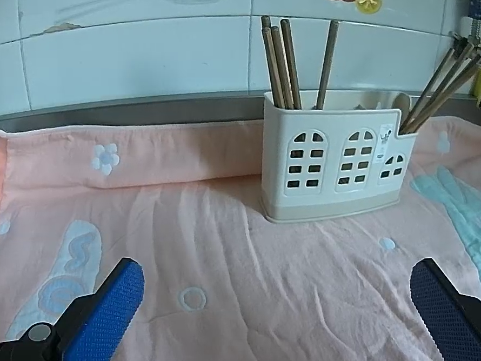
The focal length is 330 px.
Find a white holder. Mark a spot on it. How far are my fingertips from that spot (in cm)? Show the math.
Where the fingertips would meet: at (276, 254), depth ≈ 13.1 cm
White holder: at (341, 158), depth ≈ 37.1 cm
Ahead = object depth − fingertip depth = 37.1 − 13.1 = 24.0 cm
Right of the fingertips ≈ 7.3 cm
Down from the fingertips ≈ -4.5 cm
Straight-line distance = √(ahead² + right² + down²) = √(24.0² + 7.3² + (-4.5)²) = 25.5 cm
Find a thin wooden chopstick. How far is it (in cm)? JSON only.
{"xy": [295, 90], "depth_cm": 31.1}
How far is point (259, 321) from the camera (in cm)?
27.2
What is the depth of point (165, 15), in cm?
38.5
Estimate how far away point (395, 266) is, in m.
0.337
